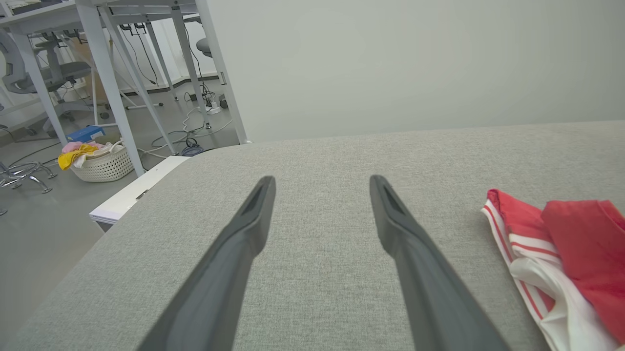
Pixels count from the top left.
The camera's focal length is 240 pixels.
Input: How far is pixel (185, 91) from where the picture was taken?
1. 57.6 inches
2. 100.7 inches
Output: 2
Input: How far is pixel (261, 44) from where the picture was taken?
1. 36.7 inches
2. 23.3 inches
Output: 2
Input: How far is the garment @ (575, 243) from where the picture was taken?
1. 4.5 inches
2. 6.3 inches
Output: 2
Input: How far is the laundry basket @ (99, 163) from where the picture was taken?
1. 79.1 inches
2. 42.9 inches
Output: 2
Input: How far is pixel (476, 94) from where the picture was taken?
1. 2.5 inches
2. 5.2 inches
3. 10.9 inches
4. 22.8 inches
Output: 4
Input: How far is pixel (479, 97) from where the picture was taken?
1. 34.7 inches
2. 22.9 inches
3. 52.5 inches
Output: 2
